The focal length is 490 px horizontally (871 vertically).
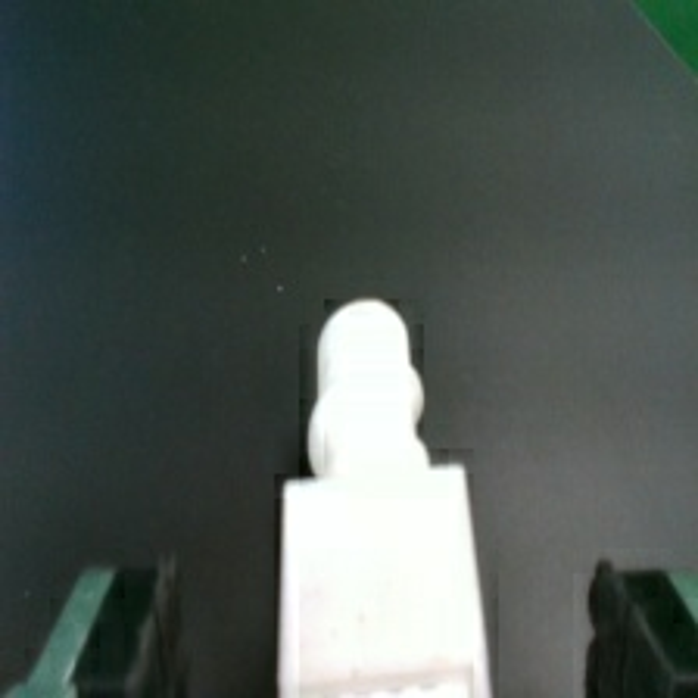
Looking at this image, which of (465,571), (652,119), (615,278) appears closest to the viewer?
(465,571)

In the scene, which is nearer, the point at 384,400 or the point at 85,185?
the point at 384,400

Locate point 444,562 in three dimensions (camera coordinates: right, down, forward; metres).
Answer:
(0.014, 0.019, 0.076)

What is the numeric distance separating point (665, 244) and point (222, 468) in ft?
0.414

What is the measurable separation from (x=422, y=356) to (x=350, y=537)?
0.055 m

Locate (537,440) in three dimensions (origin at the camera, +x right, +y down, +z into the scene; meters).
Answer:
(0.044, 0.013, 0.119)

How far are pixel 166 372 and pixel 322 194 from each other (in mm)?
53

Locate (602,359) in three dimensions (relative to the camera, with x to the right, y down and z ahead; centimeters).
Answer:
(6.4, 0.2, 12.7)

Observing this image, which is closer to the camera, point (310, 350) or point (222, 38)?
point (310, 350)

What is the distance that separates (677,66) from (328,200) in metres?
0.123

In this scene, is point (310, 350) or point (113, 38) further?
point (113, 38)

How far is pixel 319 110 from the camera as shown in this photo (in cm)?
16.1

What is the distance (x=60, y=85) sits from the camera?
0.166 metres

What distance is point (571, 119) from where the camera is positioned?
0.521 ft

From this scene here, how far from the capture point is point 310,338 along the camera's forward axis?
0.130 m

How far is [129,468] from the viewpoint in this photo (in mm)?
117

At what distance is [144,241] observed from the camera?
0.142 metres

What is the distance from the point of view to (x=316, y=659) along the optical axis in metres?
0.072

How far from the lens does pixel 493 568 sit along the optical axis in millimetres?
108

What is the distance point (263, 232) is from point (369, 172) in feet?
0.112

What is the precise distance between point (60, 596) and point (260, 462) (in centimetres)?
4.5

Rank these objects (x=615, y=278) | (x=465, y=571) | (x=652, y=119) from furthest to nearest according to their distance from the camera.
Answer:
(x=652, y=119) → (x=615, y=278) → (x=465, y=571)

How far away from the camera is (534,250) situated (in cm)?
14.0
